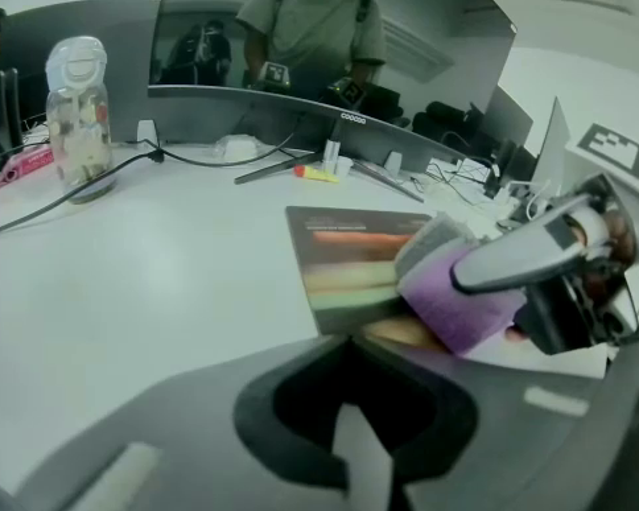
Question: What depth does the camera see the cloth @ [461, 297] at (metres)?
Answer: 0.11 metres.

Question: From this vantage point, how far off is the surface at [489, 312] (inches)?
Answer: 4 inches.

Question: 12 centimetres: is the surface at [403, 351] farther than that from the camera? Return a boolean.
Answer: False

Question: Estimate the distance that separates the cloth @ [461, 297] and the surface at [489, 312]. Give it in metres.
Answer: 0.02 metres.

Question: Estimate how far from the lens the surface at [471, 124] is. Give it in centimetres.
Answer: 31 centimetres.

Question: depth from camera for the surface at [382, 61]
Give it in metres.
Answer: 0.22 metres.

